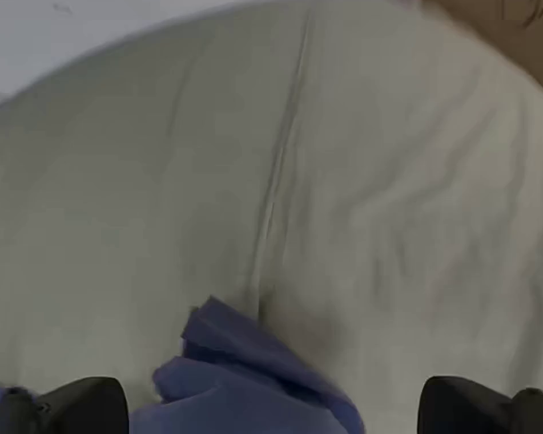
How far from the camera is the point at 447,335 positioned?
0.578 feet

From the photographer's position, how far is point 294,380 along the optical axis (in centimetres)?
15.7

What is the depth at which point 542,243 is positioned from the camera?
195 mm

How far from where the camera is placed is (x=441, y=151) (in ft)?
0.878

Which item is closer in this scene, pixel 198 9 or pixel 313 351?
pixel 313 351

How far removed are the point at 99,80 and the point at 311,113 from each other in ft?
1.552

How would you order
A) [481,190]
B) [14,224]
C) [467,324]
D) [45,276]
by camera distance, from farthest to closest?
[14,224]
[45,276]
[481,190]
[467,324]

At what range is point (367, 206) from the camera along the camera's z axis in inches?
9.72

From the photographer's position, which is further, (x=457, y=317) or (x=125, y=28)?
(x=125, y=28)

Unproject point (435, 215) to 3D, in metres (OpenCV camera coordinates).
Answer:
(0.126, -0.003, 0.230)

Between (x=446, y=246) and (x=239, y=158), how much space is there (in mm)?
200

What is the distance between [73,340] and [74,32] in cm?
88.7

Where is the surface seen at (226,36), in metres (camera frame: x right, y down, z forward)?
(-0.080, -0.328, 0.528)

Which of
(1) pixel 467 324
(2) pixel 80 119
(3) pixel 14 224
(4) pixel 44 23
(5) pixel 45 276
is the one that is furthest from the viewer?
(4) pixel 44 23

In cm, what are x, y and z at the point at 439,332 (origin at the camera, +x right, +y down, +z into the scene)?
(10.7, 7.2, 17.9)

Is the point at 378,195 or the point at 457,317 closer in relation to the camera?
the point at 457,317

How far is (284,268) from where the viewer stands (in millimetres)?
229

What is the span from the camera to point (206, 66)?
45.9cm

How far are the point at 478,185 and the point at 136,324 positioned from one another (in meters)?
0.301

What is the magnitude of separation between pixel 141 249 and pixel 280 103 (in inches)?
8.57

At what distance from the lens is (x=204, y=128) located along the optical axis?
1.168 ft

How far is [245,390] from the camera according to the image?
0.464ft

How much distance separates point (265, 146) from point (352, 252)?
0.143 metres
